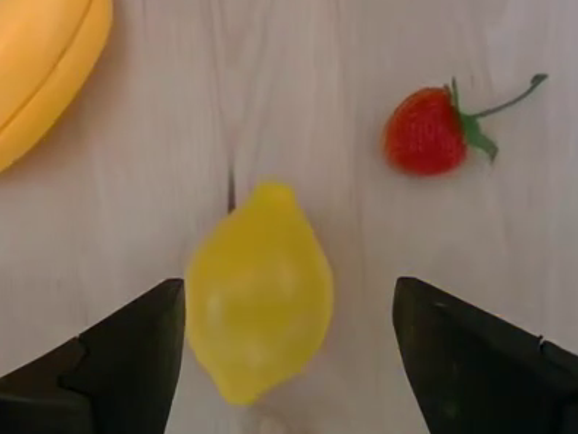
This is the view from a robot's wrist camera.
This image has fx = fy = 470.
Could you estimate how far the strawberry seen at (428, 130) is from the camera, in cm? 14.6 centimeters
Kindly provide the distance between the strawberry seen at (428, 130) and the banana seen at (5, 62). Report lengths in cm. 12.4 centimeters
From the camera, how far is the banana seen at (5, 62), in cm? 12.4 centimeters
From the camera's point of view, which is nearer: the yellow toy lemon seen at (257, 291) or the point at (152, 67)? the yellow toy lemon seen at (257, 291)
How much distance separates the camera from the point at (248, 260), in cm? 12.0 centimeters
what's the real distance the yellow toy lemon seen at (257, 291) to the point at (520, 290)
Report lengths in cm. 9.6 centimeters
